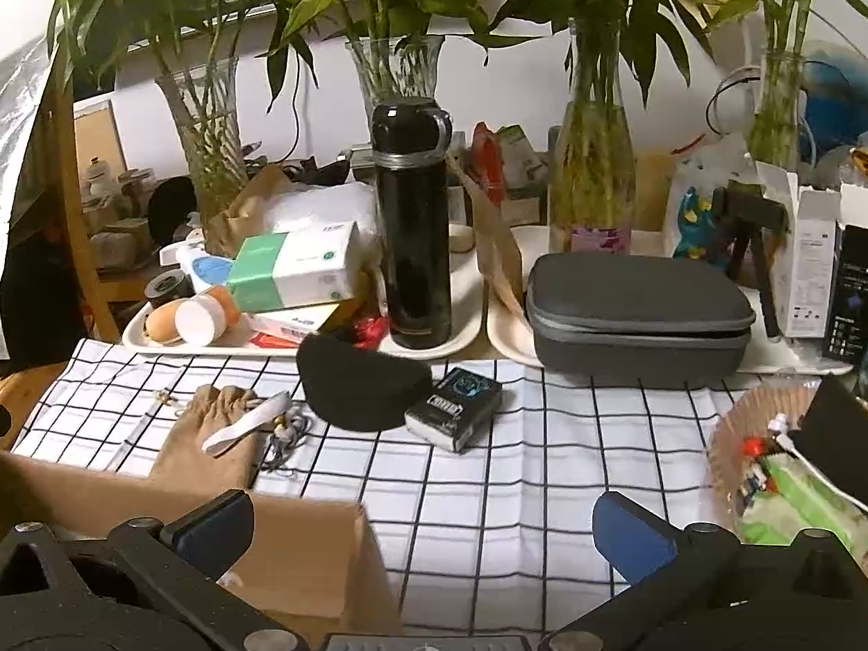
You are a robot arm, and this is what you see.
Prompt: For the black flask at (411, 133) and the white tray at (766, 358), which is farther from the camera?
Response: The white tray.

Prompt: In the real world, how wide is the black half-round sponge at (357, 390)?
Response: Approximately 7.1 cm.

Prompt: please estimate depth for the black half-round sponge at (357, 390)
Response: Approximately 43.3 cm.

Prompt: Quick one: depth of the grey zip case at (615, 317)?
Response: Approximately 41.0 cm.

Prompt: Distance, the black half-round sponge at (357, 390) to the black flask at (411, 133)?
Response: Approximately 21.8 cm.

